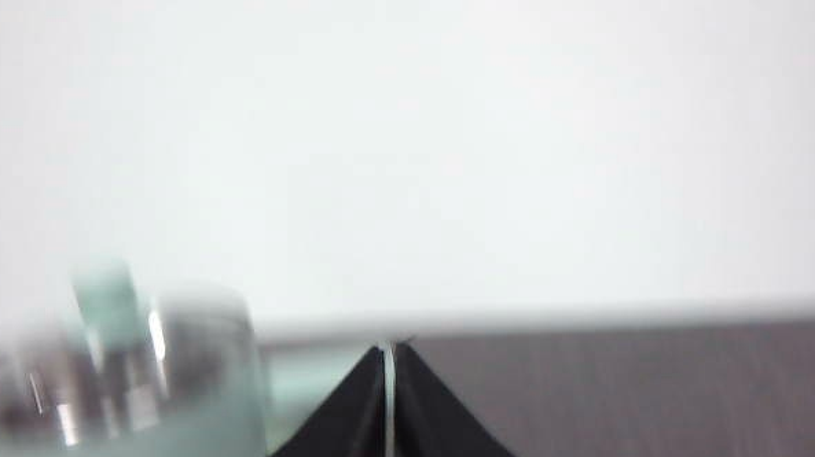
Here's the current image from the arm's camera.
From the hand camera, give the blurred steamer at column 107, row 432's vertical offset from the gripper centerline.
A. 5 inches down B. 5 inches up
A.
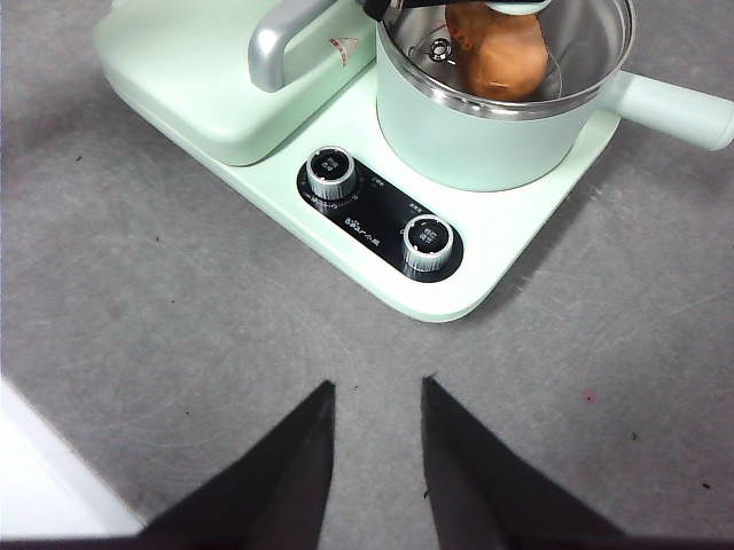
From the hand camera, give the potato's vertical offset from the gripper centerline.
A. 3 inches up B. 3 inches down
A.
